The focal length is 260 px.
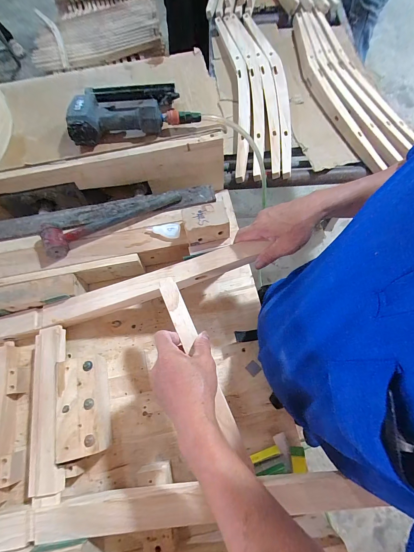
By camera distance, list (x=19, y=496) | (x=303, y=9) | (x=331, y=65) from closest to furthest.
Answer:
1. (x=19, y=496)
2. (x=331, y=65)
3. (x=303, y=9)

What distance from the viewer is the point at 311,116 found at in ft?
3.363

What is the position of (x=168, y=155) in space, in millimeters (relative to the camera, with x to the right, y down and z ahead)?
(-90, -280, 611)

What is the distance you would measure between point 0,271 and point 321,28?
1581 millimetres

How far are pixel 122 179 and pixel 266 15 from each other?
1.384 m

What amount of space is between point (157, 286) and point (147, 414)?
0.263 metres

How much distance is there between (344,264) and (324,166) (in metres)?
0.742

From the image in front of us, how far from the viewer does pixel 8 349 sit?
0.555m

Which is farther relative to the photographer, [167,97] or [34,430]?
[167,97]

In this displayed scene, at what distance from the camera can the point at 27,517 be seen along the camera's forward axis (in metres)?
0.427

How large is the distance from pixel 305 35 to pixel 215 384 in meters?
1.491

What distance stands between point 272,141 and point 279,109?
0.158 m

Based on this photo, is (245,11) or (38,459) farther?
(245,11)

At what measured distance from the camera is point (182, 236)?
0.591 metres

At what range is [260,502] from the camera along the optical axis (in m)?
0.237

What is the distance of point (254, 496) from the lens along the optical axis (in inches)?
9.43

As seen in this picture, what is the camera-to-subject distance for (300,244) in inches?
15.98

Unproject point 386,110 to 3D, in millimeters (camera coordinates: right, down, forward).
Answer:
(650, -593, 943)

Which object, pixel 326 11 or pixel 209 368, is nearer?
pixel 209 368

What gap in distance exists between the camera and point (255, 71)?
1070 millimetres

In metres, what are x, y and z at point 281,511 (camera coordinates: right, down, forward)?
(0.071, 0.224, 0.238)

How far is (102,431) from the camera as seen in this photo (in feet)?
1.494

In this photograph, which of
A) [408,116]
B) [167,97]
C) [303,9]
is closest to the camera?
[167,97]
